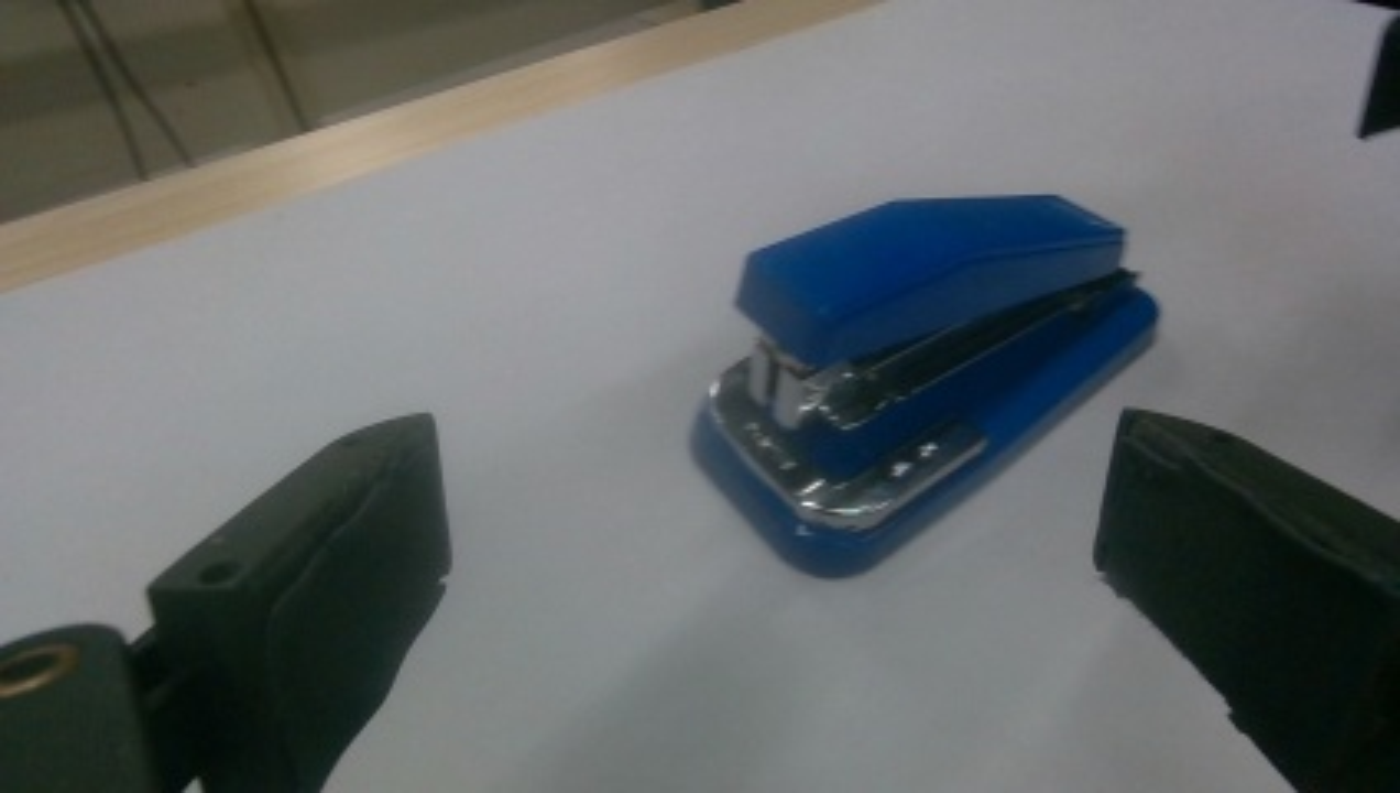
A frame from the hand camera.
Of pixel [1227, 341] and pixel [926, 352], pixel [926, 352] is higher.
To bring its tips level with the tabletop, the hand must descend fifty-two millimetres.
